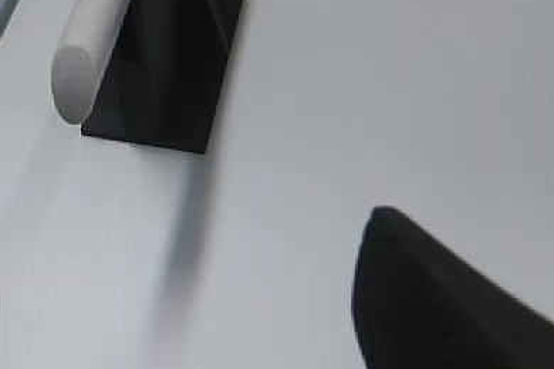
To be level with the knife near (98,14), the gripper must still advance 17.4 centimeters.
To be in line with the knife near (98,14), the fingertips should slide 2.9 centimeters to the left.
